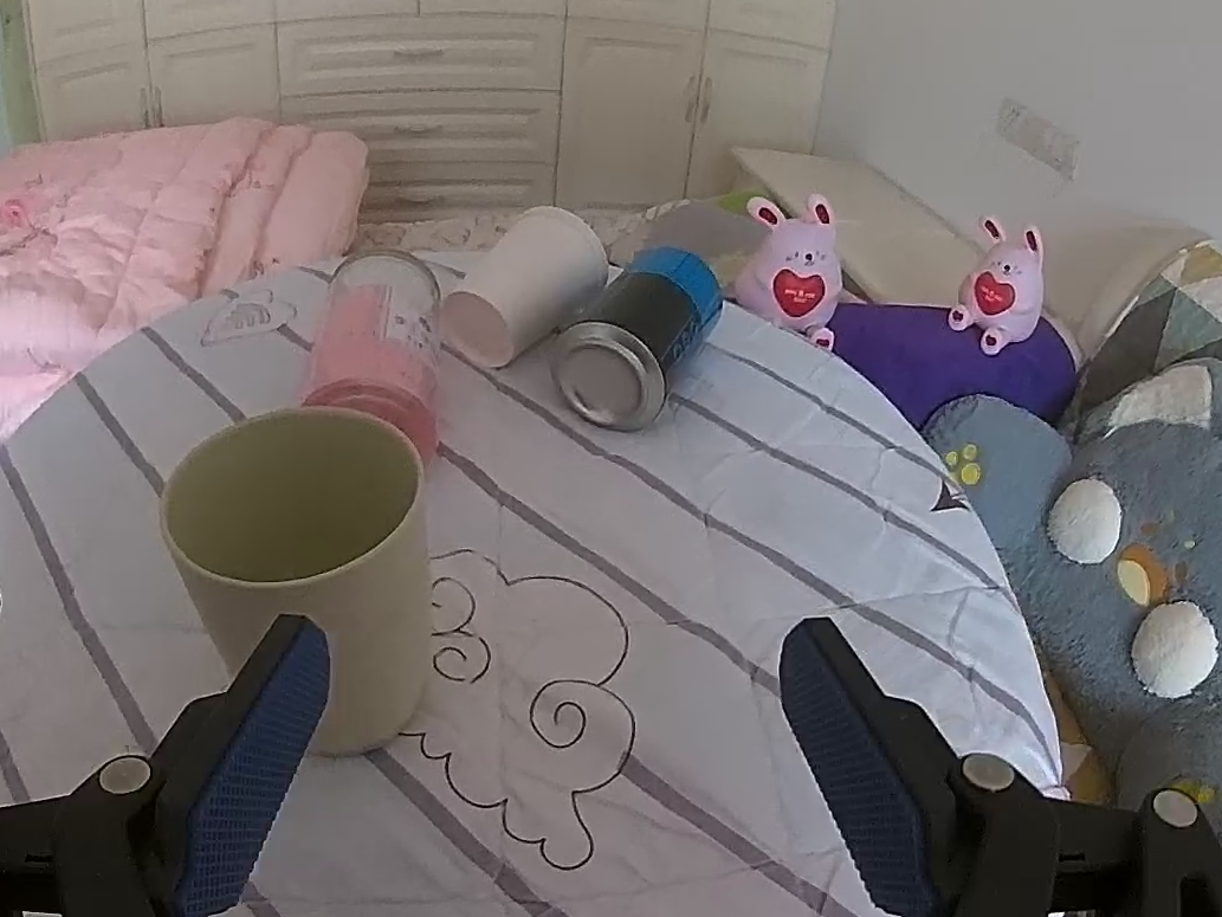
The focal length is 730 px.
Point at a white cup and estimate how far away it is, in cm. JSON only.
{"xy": [548, 266], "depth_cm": 42.0}
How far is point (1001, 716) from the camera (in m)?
0.247
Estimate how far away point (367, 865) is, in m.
0.199
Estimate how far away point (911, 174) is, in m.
1.525
